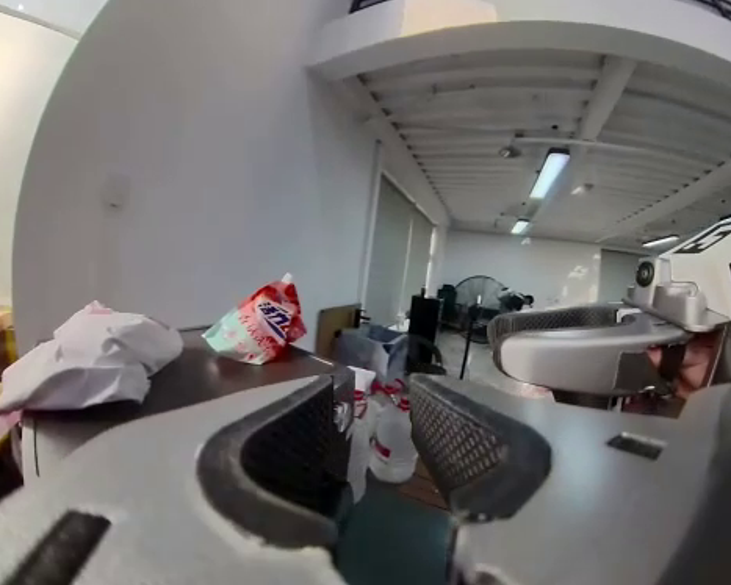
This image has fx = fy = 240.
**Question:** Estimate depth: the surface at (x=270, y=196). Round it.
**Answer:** approximately 1.2 meters

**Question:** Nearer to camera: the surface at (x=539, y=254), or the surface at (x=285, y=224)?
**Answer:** the surface at (x=285, y=224)

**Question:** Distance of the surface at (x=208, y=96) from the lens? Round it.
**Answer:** approximately 0.8 meters

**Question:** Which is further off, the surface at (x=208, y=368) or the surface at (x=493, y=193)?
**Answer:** the surface at (x=493, y=193)

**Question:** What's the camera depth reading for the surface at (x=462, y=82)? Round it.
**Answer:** approximately 1.3 meters

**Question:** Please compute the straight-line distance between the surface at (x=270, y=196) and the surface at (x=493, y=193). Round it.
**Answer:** approximately 3.7 meters

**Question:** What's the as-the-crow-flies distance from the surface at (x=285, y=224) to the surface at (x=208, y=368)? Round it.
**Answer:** approximately 1.1 meters

